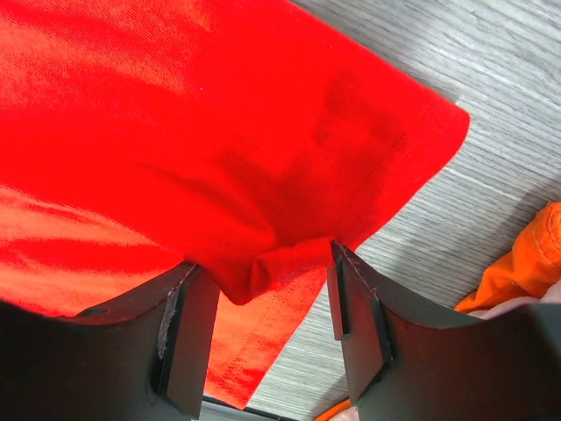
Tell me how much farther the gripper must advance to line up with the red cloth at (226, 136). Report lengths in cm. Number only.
2.3
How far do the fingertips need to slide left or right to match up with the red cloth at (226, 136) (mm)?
left: 18
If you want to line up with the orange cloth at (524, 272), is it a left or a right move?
right
